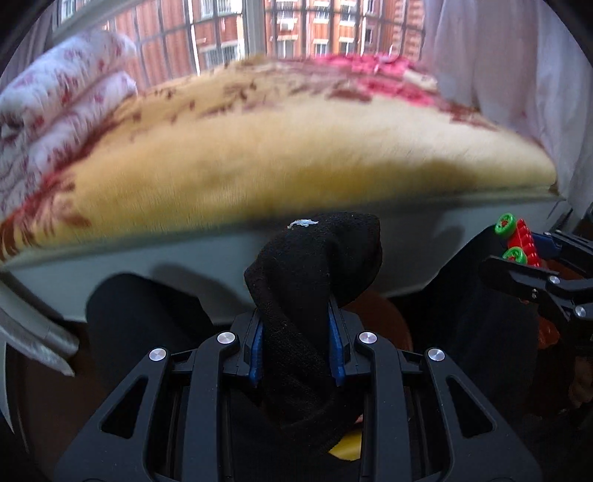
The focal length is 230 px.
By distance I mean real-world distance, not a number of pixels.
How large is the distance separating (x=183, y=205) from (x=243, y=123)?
124 mm

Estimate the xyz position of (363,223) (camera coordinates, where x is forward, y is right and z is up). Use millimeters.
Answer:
(127, 37, 10)

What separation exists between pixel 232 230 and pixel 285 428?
203 mm

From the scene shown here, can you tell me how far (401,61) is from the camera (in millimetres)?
599

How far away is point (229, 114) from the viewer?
0.284m

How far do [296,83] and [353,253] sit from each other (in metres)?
0.460

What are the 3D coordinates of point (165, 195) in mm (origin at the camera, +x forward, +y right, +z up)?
(177, -119, 40)

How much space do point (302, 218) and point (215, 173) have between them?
0.296ft

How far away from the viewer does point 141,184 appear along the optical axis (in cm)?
17.4

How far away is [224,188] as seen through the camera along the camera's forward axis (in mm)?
184

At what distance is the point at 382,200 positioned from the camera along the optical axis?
0.705 feet

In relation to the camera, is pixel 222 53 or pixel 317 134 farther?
pixel 222 53

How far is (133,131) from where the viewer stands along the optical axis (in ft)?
0.964

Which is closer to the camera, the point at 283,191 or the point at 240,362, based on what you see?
the point at 240,362

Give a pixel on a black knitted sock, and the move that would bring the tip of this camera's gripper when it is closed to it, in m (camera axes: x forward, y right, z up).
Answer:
(315, 282), offset (-0.034, 0.007, 0.017)

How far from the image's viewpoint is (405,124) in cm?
23.7

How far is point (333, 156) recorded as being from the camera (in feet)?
0.632

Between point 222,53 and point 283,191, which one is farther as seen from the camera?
point 222,53
